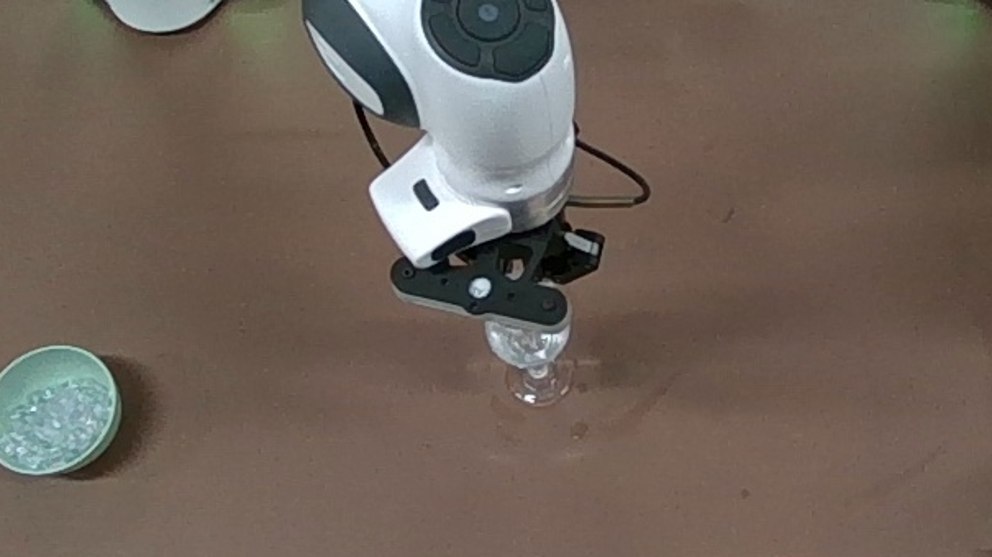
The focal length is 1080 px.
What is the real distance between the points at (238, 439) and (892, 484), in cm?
67.1
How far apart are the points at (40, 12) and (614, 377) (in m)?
0.837
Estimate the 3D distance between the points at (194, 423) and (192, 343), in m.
0.091
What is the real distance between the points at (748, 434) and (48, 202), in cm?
82.6
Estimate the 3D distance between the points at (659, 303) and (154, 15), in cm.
69.3
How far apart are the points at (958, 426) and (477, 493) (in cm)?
49.6
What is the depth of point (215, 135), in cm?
124.9
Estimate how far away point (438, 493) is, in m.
1.094
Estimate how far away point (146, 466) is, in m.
1.112
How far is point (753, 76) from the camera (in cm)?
125.9
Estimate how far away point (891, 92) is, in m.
1.252
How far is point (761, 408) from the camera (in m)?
1.116
